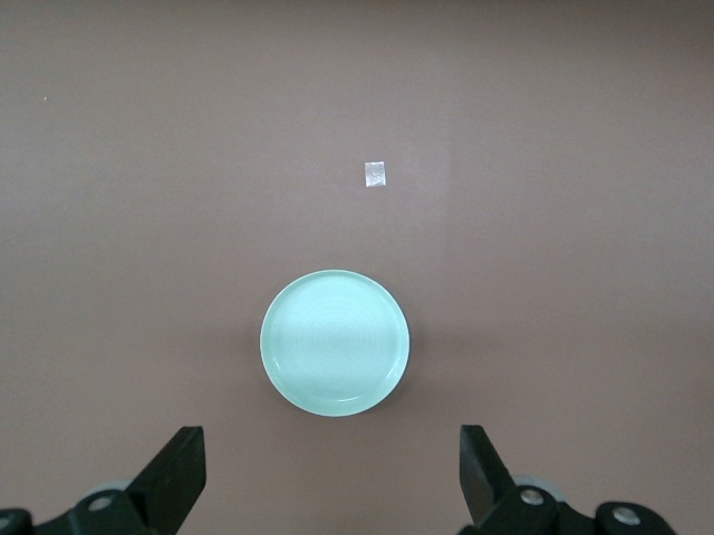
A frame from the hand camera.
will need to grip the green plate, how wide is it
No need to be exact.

roughly 19cm

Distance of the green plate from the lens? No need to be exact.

roughly 55cm

